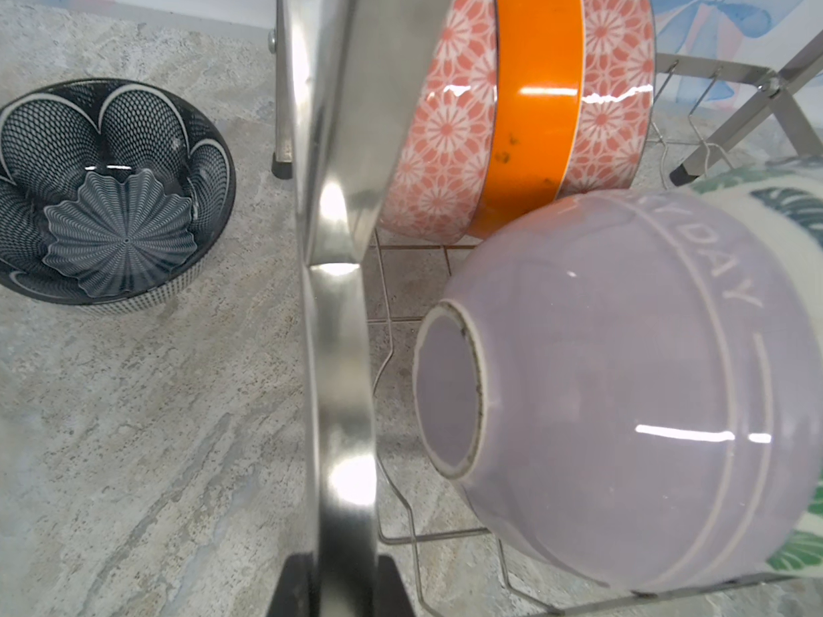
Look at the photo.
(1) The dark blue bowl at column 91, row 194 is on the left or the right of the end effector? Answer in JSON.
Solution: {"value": "left"}
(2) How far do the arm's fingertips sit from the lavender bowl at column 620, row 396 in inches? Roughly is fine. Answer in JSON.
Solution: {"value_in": 3}
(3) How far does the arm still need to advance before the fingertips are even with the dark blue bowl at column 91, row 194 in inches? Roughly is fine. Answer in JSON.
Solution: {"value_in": 7}
